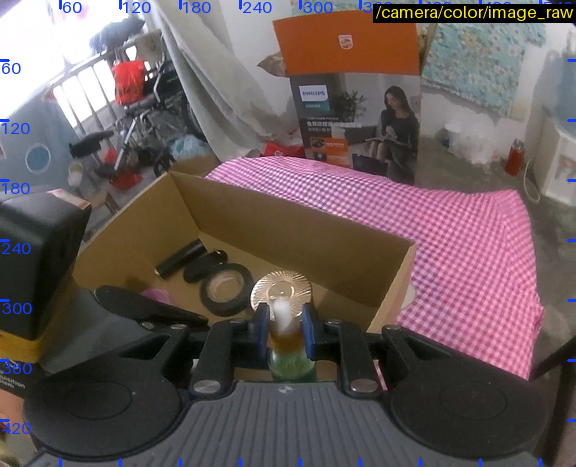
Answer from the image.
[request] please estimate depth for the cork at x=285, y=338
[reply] 0.126 m
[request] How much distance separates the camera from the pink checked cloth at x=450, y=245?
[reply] 0.274 m
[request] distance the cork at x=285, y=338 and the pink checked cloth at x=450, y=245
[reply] 0.248 m
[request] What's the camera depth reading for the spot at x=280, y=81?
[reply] 1.185 m
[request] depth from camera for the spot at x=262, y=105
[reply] 1.128 m
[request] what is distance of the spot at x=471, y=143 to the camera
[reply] 1.046 m
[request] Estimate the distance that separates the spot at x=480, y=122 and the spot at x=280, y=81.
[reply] 1.054 m
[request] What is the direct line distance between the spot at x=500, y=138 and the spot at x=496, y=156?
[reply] 0.102 m
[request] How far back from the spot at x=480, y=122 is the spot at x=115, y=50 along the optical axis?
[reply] 0.326 m
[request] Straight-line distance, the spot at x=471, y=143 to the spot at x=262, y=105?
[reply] 1.049 m
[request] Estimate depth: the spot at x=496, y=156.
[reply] 1.017 m
